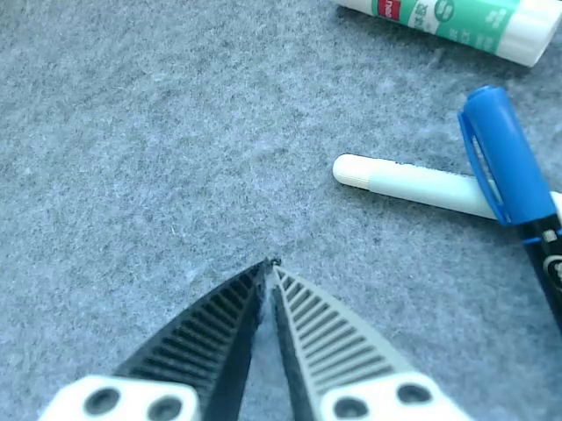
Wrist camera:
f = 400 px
From where the camera stands, is pixel 71,203 or pixel 465,212 closer?
Pixel 465,212 is nearer.
Compute the depth of pixel 365,161 in camera coordinates. A rough figure will do.
141 mm.
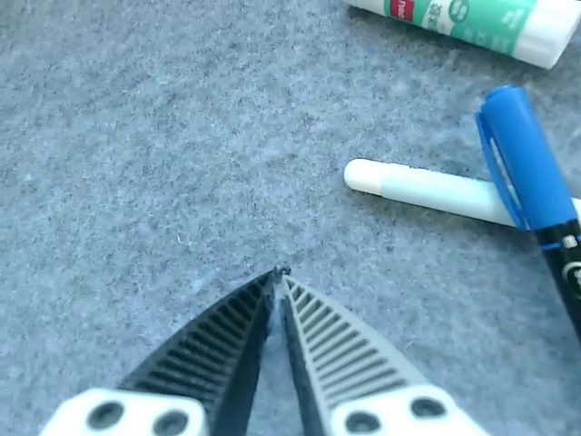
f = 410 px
From where the camera stands, is pixel 538,401 or pixel 313,164 closer?
Pixel 538,401 is nearer.
Compute the depth of pixel 439,188 in camera coordinates. A rough figure will do.
132 mm.
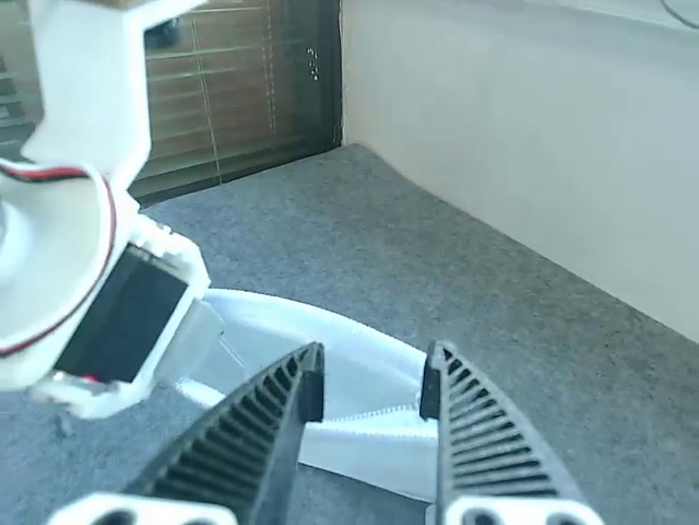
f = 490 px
From where the camera stands, is pixel 647,202 or pixel 508,202 closer?
Pixel 647,202 is nearer.
Compute the depth of pixel 309,69 in camera coordinates. A rough figure will do.
669 mm.
